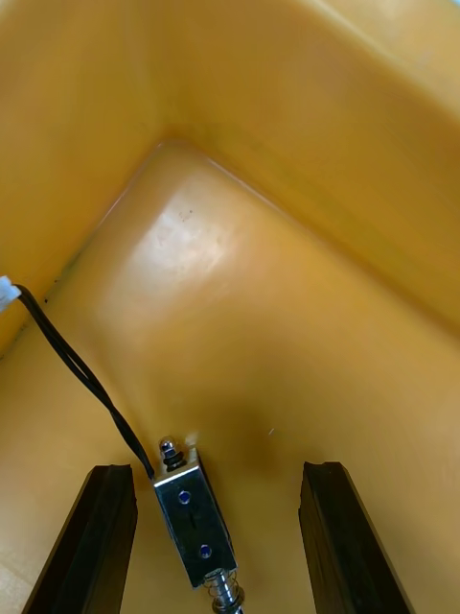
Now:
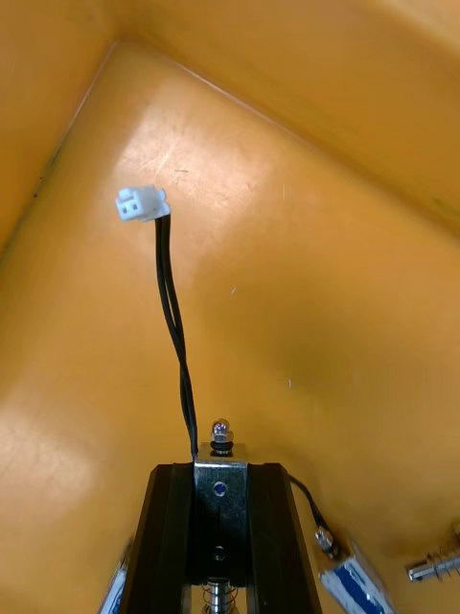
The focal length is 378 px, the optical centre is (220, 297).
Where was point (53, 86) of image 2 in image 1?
[89, 189]
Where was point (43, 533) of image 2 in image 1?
out of view
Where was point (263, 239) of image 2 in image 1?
[312, 371]
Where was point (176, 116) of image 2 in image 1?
[222, 228]
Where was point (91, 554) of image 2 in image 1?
out of view
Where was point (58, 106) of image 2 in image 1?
[90, 209]
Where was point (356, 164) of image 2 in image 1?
[417, 296]
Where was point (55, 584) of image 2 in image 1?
out of view
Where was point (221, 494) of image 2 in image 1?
moved
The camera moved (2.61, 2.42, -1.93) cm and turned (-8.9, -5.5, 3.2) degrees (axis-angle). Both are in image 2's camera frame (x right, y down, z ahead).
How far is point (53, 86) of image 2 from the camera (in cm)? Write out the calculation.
In image 1: (89, 189)
Lens distortion: small
Corrected for the turn = (89, 189) rotated by (8.9, 5.5, -3.2) degrees = (115, 133)
Parallax in x = 115 - 53 = 62 px
Pixels from centre = 115 - 220 = -105 px
Depth = (focal length · move right - pixels from centre · move ahead) / parallax = (378 · 2.61 - (-105) · (-1.93)) / 62 = (986.58 - 202.65) / 62 = 783.93 / 62 = 12.6 cm
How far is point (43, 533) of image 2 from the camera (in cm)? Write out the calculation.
In image 1: out of view, so can't triangulate
Depth ≈ 15.2 cm
